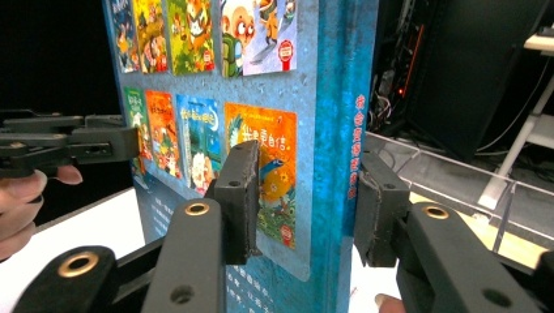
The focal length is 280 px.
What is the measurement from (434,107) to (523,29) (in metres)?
0.554

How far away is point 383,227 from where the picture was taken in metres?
0.080

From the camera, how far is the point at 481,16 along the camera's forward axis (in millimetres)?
1321

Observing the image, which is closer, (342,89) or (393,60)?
(342,89)

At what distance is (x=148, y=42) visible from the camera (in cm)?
18.5

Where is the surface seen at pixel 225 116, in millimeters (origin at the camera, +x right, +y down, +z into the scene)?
(-23, -18, 128)

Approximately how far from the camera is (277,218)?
11.0 cm

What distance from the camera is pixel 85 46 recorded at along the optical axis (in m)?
0.726

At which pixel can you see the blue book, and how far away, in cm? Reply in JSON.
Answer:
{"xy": [307, 157], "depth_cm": 9.0}

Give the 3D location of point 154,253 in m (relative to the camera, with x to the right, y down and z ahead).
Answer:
(-0.031, 0.025, 0.073)

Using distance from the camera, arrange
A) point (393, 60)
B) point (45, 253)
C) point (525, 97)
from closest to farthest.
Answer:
point (45, 253) → point (525, 97) → point (393, 60)

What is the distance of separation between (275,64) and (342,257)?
0.067 metres

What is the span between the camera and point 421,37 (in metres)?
1.653

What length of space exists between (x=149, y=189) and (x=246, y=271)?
0.416 ft

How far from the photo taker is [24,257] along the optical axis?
0.317 metres

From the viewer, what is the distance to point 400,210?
7.8cm

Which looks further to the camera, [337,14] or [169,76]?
[169,76]

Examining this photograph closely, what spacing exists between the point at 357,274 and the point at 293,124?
260 mm
